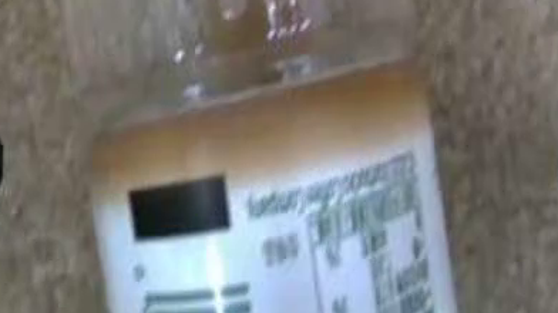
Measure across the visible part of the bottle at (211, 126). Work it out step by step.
Real size ~ 4.7 cm
Edges: (96, 143), (426, 96)
Apparent size = sqrt((426 - 96)**2 + (143 - 96)**2) = 333 px
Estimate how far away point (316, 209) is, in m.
0.087
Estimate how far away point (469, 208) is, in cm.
13.5
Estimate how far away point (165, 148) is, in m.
0.089
